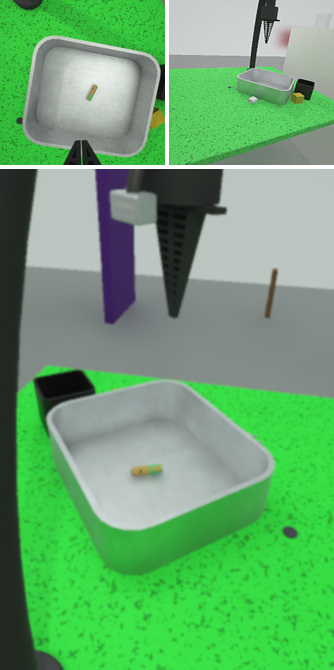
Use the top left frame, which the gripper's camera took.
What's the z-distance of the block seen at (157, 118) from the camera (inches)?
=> 13.9 in.
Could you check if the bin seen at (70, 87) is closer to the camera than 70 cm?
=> Yep.
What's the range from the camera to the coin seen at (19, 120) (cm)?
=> 37.3 cm.
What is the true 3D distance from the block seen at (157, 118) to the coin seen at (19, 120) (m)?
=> 0.404 m.
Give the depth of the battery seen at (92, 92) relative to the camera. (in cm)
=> 36.6 cm.
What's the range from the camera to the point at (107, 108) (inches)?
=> 15.2 in.
